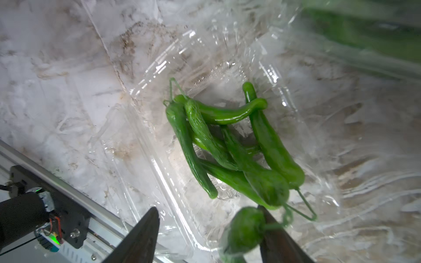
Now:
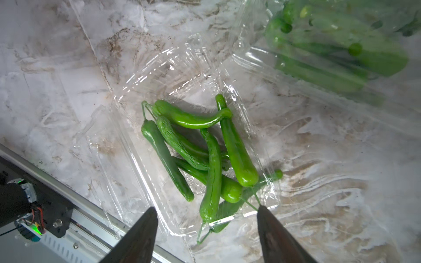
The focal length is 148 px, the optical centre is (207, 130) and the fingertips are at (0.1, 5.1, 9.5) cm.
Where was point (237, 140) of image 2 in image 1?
[272, 134]
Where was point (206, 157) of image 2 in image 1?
[235, 155]
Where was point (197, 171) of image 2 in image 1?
[224, 173]
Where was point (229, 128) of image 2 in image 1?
[261, 122]
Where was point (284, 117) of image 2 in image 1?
[327, 105]
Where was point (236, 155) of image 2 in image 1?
[273, 151]
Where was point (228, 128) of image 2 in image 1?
[260, 122]
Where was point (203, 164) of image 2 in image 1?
[232, 163]
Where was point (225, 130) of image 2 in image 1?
[256, 124]
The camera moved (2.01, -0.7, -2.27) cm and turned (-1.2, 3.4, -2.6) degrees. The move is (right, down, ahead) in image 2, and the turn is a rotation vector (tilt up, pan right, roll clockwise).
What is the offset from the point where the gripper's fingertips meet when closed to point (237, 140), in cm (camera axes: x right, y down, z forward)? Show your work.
Match in image 1: (272, 134)
Lens distortion: small
Corrected for the turn = (272, 134) rotated by (1.2, -3.4, 2.6) degrees = (262, 134)
Disparity in x = 262 − 237 = 25 px
Pixels from centre = 262 − 207 = 55 px
Depth = (focal length × move right − pixels from centre × move ahead) ÷ disparity = (148 × 2.01 − 55 × (-2.27)) ÷ 25 = (297.48 − (-124.85)) ÷ 25 = 422.33 ÷ 25 = 16.9 cm
Right of the camera = (x − centre x) × depth ÷ focal length = (237 − 207) × 16.9 ÷ 148 = 3.4 cm
Down from the camera = (y − centre y) × depth ÷ focal length = (140 − 130) × 16.9 ÷ 148 = 1.1 cm
From the fingertips = (right, down, depth) − fingertips = (3.4, 1.1, 16.9) − (0.1, 5.1, 9.5) = (3.3, -4.0, 7.4) cm
Between the fingers? no
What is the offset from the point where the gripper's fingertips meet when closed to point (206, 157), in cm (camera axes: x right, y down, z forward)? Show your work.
Match in image 1: (235, 155)
Lens distortion: small
Corrected for the turn = (235, 155) rotated by (1.2, -3.4, 2.6) degrees = (225, 153)
Disparity in x = 225 − 206 = 19 px
Pixels from centre = 225 − 207 = 18 px
Depth = (focal length × move right − pixels from centre × move ahead) ÷ disparity = (148 × 2.01 − 18 × (-2.27)) ÷ 19 = (297.48 − (-40.86)) ÷ 19 = 338.34 ÷ 19 = 17.8 cm
Right of the camera ≈ -0.2 cm
Down from the camera ≈ 3.0 cm
From the fingertips = (right, down, depth) − fingertips = (-0.2, 3.0, 17.8) − (0.1, 5.1, 9.5) = (-0.3, -2.1, 8.3) cm
Between the fingers? no
